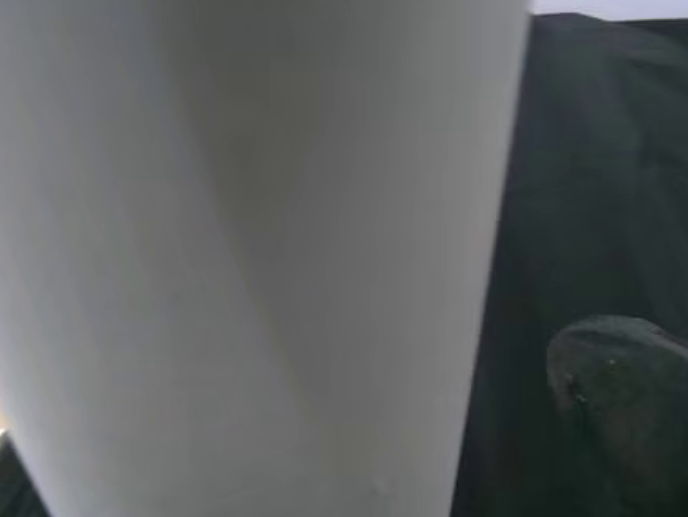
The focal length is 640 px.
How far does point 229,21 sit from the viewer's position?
4.2cm

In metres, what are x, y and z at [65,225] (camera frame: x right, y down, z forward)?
(-0.021, -0.002, 0.048)

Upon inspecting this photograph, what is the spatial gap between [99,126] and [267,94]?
0.041ft

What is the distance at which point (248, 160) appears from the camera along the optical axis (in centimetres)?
4.5

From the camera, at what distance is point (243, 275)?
0.05 meters

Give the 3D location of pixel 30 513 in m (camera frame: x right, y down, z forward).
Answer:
(-0.030, 0.025, 0.058)

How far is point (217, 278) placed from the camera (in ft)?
0.16

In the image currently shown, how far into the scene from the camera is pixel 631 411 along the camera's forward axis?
7.8cm

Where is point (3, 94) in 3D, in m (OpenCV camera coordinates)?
(-0.027, -0.013, 0.049)

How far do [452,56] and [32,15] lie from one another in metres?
0.03

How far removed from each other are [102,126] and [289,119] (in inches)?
0.53

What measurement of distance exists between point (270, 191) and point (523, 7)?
0.101ft

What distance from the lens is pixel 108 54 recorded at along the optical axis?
4.3cm

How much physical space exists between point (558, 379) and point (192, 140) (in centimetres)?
6.7

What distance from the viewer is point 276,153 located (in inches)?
1.79

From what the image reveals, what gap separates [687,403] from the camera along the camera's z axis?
0.237ft

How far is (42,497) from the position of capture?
0.199 feet

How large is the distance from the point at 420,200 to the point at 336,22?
1.5 centimetres
